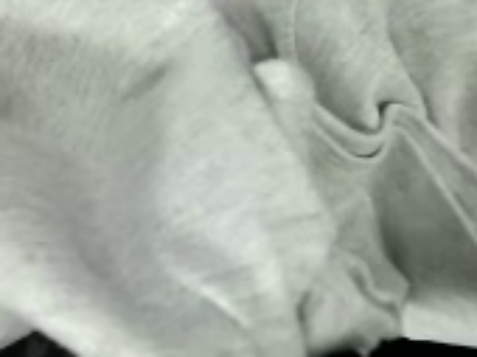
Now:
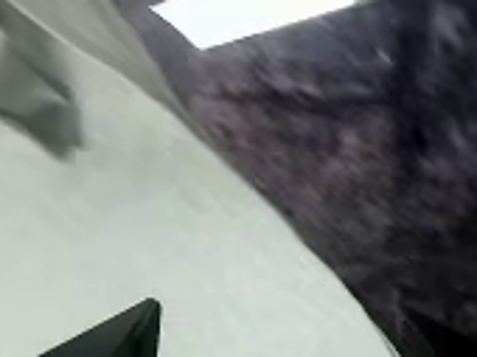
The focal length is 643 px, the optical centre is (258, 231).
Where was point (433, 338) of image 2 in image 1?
on the gripper
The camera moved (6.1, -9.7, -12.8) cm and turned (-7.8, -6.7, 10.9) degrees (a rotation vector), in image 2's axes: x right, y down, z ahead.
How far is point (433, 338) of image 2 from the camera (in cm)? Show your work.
Same point in image 1: it moves with the camera, so can't triangulate
Depth by eye ≈ 14.0 cm
